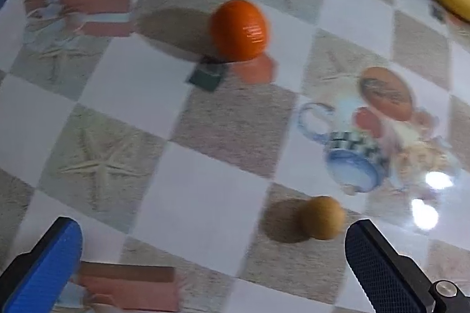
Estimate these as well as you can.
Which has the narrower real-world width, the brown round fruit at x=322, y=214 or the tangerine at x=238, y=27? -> the brown round fruit
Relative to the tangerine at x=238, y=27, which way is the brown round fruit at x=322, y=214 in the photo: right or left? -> right
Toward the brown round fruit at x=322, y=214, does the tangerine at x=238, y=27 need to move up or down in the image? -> down
